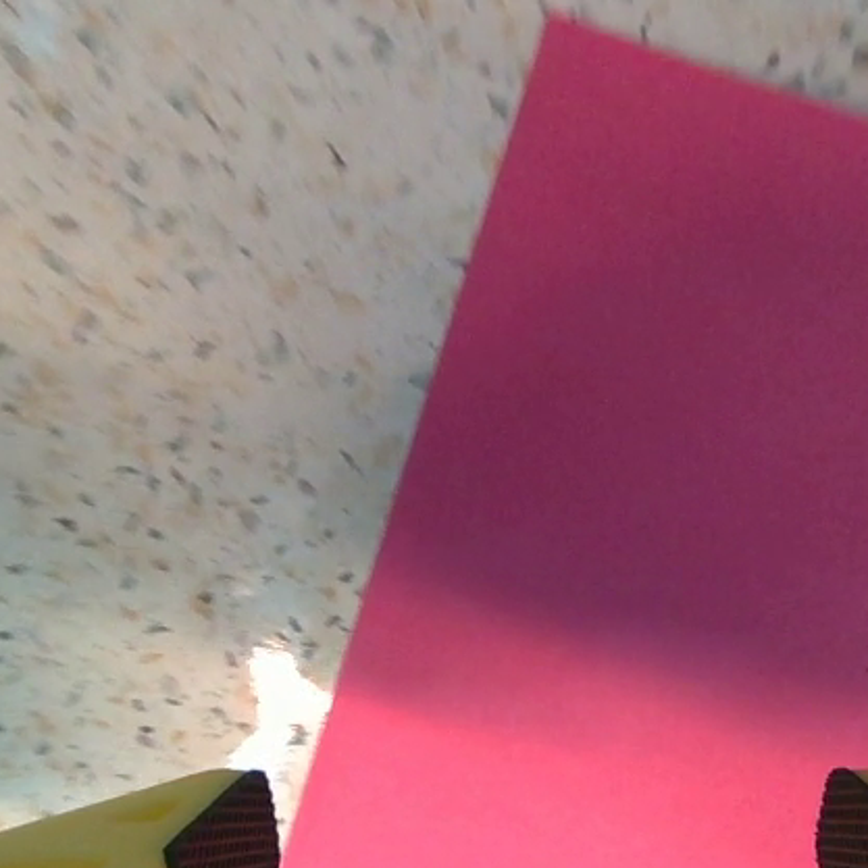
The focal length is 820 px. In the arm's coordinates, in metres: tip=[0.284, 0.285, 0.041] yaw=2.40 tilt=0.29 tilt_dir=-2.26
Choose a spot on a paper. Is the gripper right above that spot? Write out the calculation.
Paper: pixel (804, 379)
Where the gripper would land: (550, 700)
Gap right in the image ≈ 0.035 m
Gap up in the image ≈ 0.047 m
Image right, in the arm's axes = (cos(yaw), sin(yaw)) = (cos(2.40), sin(2.40)) = (-0.737, 0.675)
Image up, in the arm's axes = (-sin(yaw), cos(yaw)) = (-0.675, -0.737)
Move = gap right × image right + gap up × image up = 0.035 × (-0.737, 0.675) + 0.047 × (-0.675, -0.737) = (-0.058, -0.011) m
Target = tip + move = (0.284, 0.285) + (-0.058, -0.011) = (0.226, 0.274) m
Distance to move = √((-0.058)² + (-0.011)²) = 0.059 m
Lined up (within 0.02 m)? 0.059 ≥ 0.02, so no
